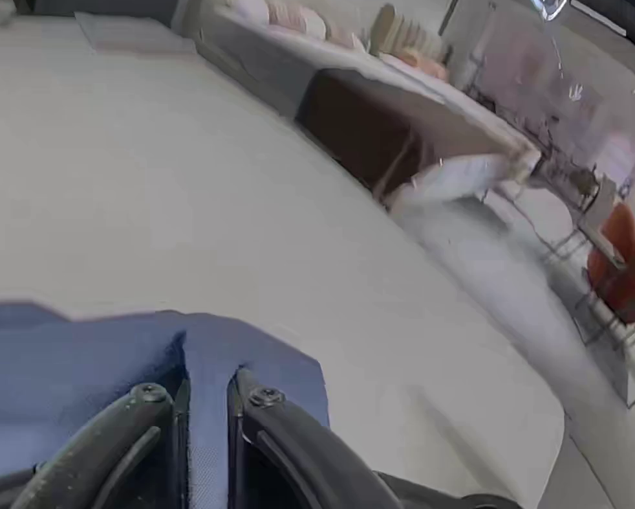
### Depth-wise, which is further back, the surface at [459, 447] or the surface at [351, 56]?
The surface at [351, 56]

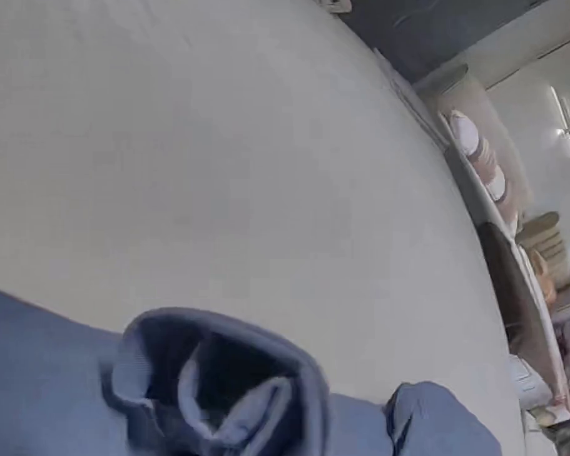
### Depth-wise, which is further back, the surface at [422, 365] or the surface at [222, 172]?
The surface at [422, 365]

